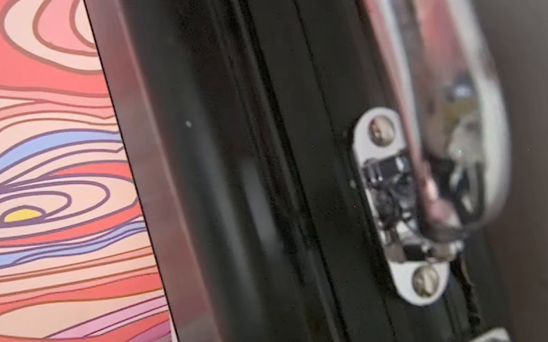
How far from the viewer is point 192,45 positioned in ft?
0.27

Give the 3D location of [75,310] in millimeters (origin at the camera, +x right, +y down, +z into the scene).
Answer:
(-249, 169, 629)

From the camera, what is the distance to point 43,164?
0.52 m

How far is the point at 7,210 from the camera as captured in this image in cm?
52.7

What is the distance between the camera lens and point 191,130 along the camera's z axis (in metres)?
0.08

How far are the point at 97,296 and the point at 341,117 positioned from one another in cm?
61.7

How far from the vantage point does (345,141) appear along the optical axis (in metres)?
0.09

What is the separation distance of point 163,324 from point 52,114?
346 mm

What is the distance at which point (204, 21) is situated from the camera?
8.5cm

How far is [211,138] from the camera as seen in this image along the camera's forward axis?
0.08 metres

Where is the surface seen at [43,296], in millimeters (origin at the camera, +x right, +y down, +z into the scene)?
(-275, 144, 600)

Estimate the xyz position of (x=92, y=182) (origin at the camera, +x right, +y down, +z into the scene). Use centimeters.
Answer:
(-19.7, 1.3, 54.7)

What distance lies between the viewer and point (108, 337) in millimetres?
677

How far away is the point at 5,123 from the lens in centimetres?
48.1
